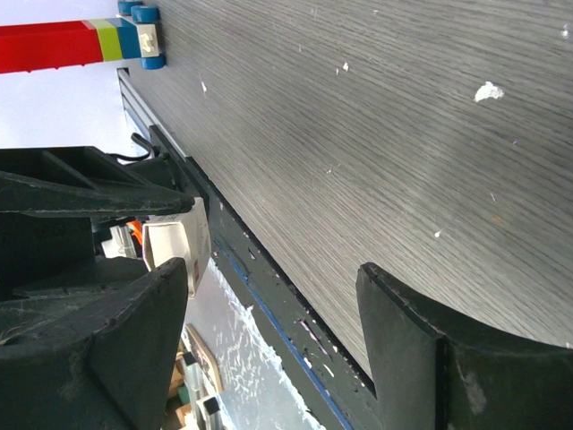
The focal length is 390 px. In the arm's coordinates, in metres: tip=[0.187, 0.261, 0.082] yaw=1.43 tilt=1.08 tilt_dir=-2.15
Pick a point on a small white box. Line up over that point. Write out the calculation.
Small white box: at (176, 233)
Going straight down, the gripper lands at: (408, 220)
Error right in the image ≈ -0.021 m
Error up in the image ≈ 0.013 m, after correcting for the viewing angle (in raw pixels, the point is below the landing spot)
Image right, in the arm's axes = (cos(yaw), sin(yaw)) = (cos(1.43), sin(1.43)) = (0.140, 0.990)
Image up, in the arm's axes = (-sin(yaw), cos(yaw)) = (-0.990, 0.140)
Move = error right × image right + error up × image up = -0.021 × (0.140, 0.990) + 0.013 × (-0.990, 0.140) = (-0.016, -0.019) m
Goal = tip + move = (0.187, 0.261) + (-0.016, -0.019) = (0.171, 0.242) m
Length of the move = √((-0.016)² + (-0.019)²) = 0.025 m
Already lined up (within 0.02 m)? 0.025 ≥ 0.02, so no
